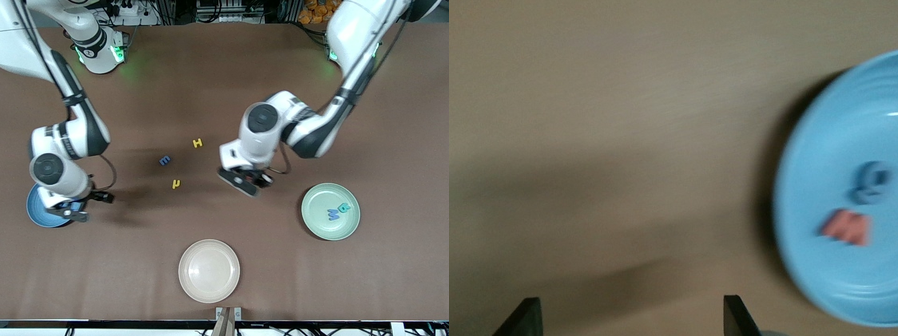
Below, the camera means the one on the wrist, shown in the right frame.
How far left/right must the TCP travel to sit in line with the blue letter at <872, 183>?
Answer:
17.5 centimetres to the right
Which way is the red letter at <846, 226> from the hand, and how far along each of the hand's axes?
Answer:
15.5 centimetres to the right / 2.4 centimetres up / 6.6 centimetres forward
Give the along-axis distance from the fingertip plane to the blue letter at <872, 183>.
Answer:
Roughly 7.0 centimetres
